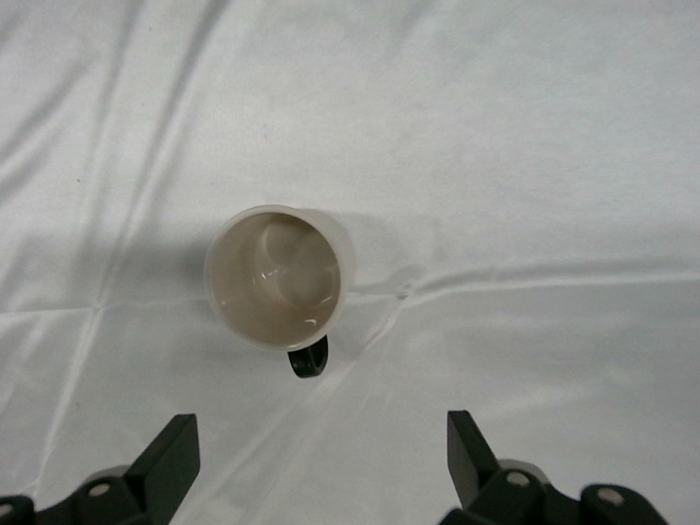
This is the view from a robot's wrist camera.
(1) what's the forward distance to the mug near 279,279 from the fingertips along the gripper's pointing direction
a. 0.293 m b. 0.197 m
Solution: b.
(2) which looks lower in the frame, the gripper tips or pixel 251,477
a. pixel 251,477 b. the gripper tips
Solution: a.
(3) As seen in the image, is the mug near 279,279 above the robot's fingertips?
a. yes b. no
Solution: a.
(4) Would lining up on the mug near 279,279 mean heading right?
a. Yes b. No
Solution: b.
